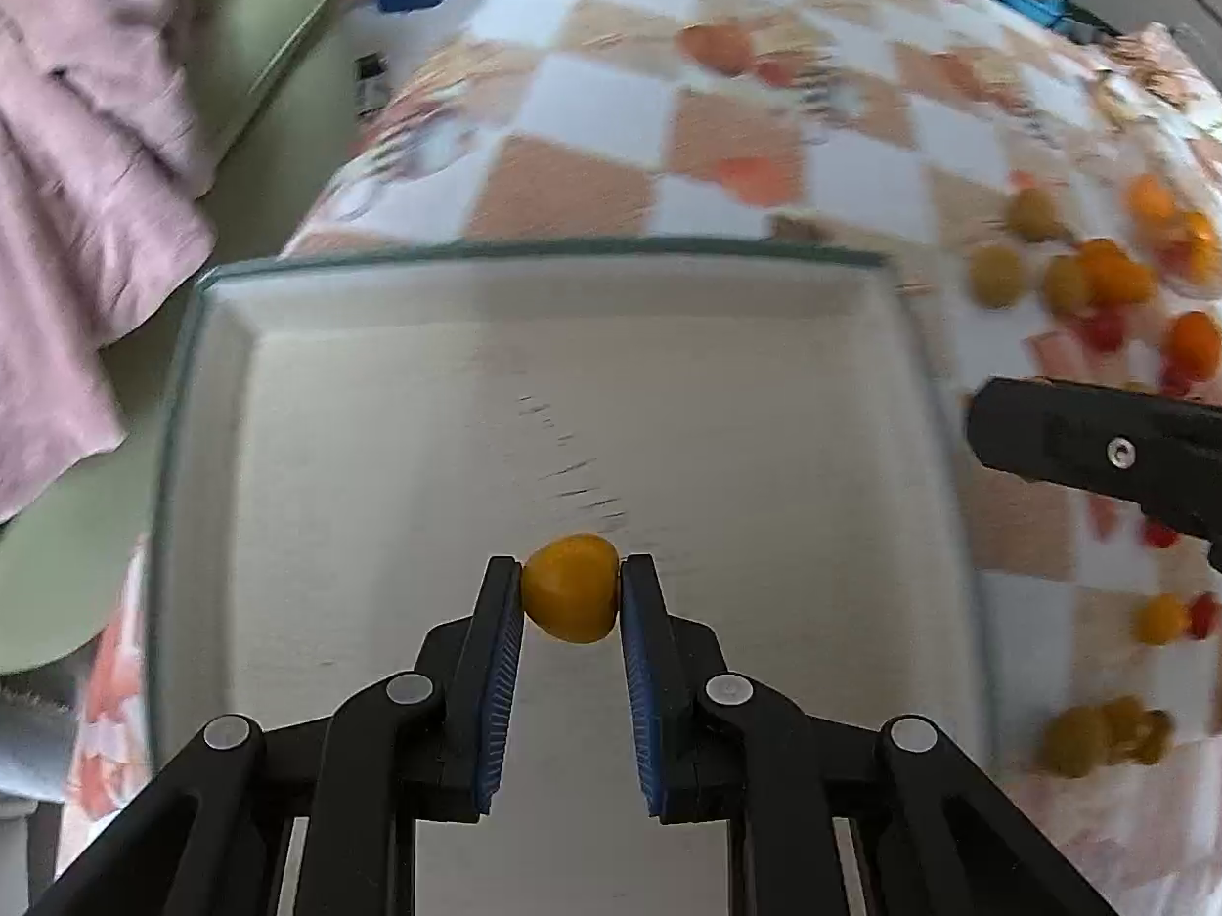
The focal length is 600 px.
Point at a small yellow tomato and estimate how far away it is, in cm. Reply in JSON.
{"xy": [572, 588], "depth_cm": 11.2}
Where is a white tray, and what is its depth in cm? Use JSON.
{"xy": [391, 436], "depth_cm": 17.1}
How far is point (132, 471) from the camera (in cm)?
50.3
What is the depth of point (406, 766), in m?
0.065
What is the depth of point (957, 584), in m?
0.147
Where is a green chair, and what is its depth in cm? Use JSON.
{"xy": [264, 6], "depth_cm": 47.6}
